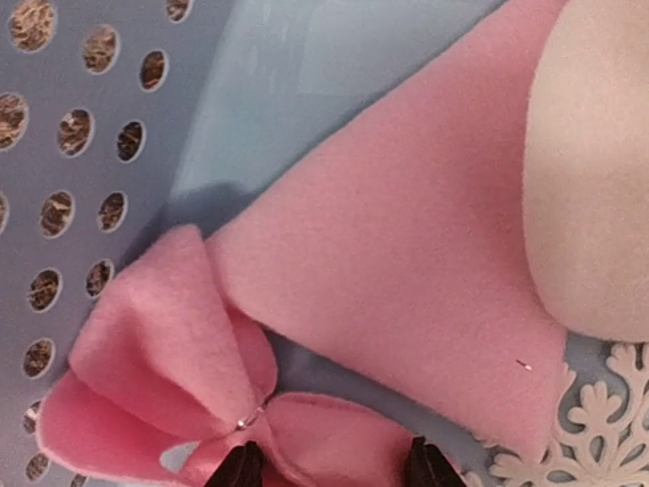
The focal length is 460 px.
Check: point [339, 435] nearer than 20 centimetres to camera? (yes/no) yes
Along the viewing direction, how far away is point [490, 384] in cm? approximately 8.5 centimetres
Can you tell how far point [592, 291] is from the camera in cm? approximately 7.0 centimetres
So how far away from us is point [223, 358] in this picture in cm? approximately 8.5 centimetres
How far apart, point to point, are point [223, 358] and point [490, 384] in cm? approximately 5.3 centimetres
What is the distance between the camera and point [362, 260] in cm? approximately 8.8 centimetres
